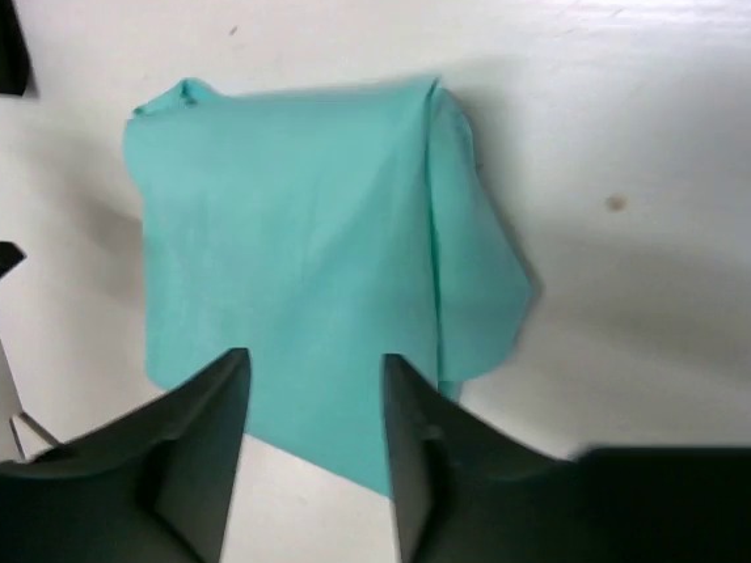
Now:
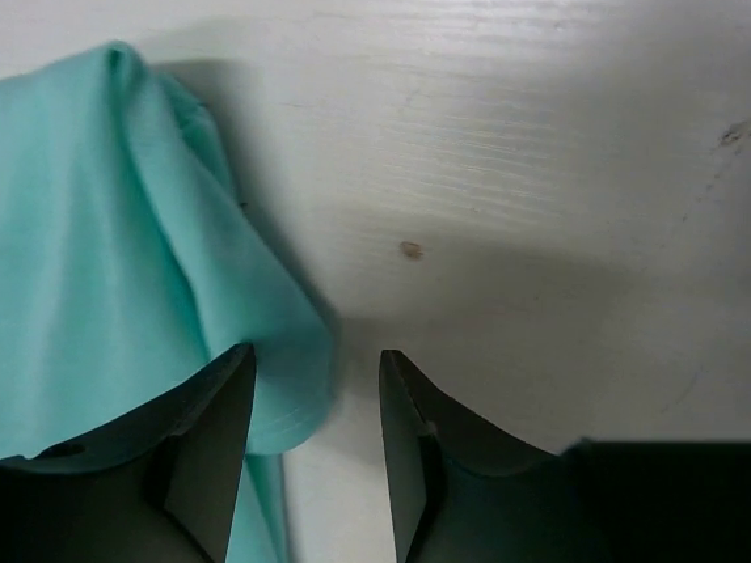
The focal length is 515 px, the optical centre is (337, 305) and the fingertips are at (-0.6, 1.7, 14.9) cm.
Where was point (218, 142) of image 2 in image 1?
[471, 138]
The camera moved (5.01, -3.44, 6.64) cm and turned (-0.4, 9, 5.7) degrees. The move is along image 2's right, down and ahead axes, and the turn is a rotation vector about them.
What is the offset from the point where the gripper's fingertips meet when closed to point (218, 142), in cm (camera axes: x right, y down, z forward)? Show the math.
Same point in image 1: (471, 138)
Lens distortion: small
Without the rotation = (471, 138) rotated by (0.4, -9, -5.7) degrees = (371, 130)
Shift in x = 371 - 218 = 153 px
Pixels from centre = 371 - 337 = 34 px
Depth = (focal length × move right - pixels from centre × move ahead) / shift = (515 × 5.01 - 34 × 6.64) / 153 = (2580.15 - 225.76) / 153 = 2354.39 / 153 = 15.4 cm
Right of the camera = (x - centre x) × depth / focal length = (218 - 337) × 15.4 / 515 = -3.6 cm
Down from the camera = (y - centre y) × depth / focal length = (142 - 305) × 15.4 / 515 = -4.9 cm
From the fingertips = (right, down, depth) - fingertips = (-3.6, -4.9, 15.4) - (-0.6, 1.7, 14.9) = (-3.0, -6.6, 0.5) cm
Between the fingers? no
